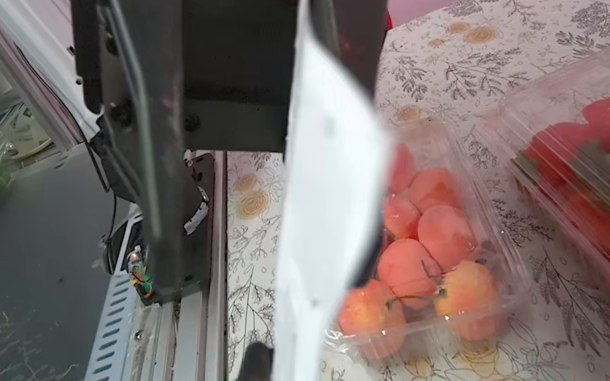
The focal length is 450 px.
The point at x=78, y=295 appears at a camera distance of 49.2 centimetres.
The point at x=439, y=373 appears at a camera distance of 32.5 centimetres.
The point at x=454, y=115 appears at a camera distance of 49.5 centimetres.
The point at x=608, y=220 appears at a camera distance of 28.9 centimetres.
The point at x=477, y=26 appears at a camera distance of 60.1 centimetres.
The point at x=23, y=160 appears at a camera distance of 78.4 centimetres.
